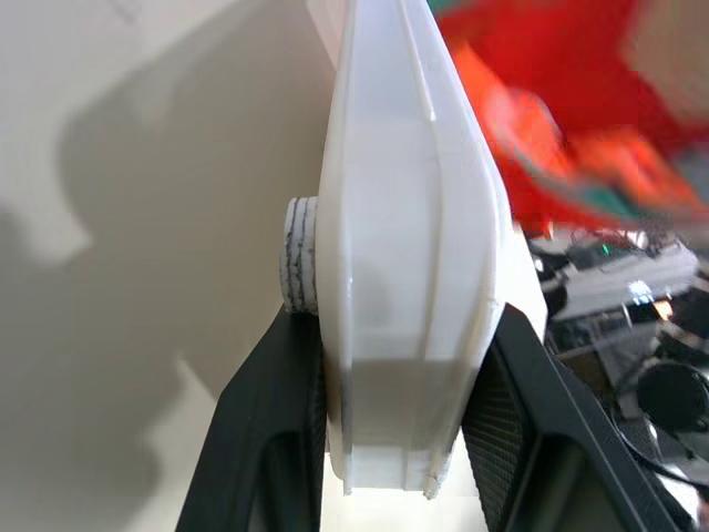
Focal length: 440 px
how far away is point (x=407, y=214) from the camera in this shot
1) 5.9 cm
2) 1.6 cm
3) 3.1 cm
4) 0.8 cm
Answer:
1
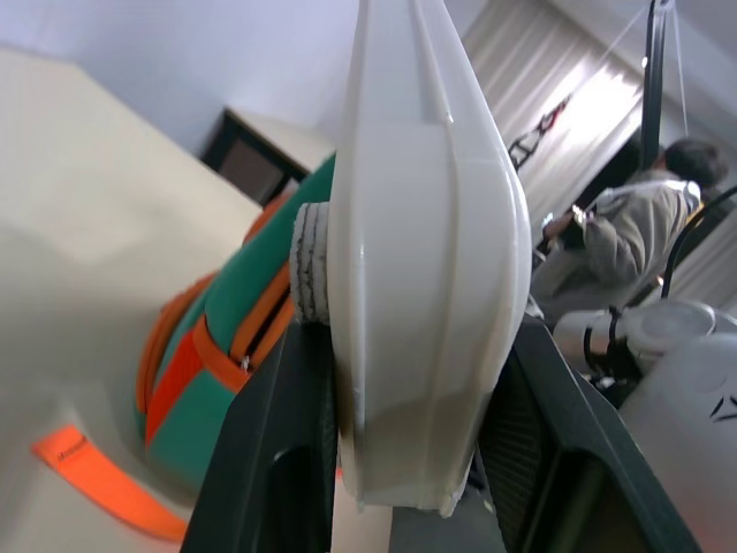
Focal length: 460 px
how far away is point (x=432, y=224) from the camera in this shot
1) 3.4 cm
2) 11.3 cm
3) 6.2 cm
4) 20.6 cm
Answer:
3
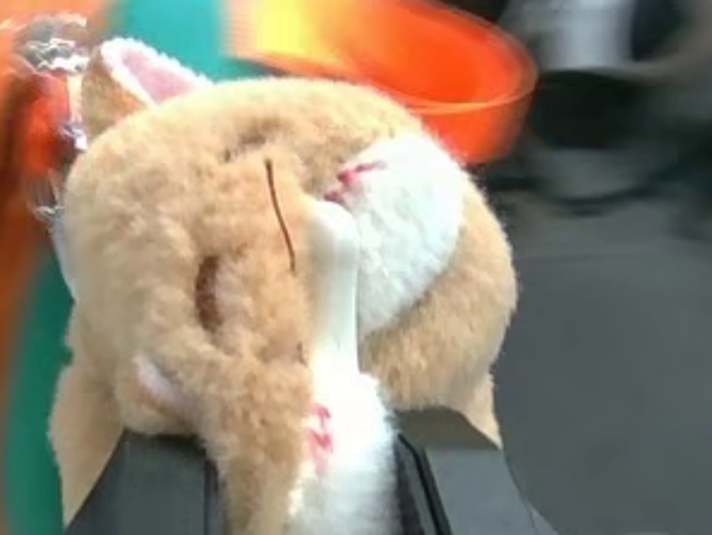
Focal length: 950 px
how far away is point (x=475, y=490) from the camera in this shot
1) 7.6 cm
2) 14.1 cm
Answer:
1
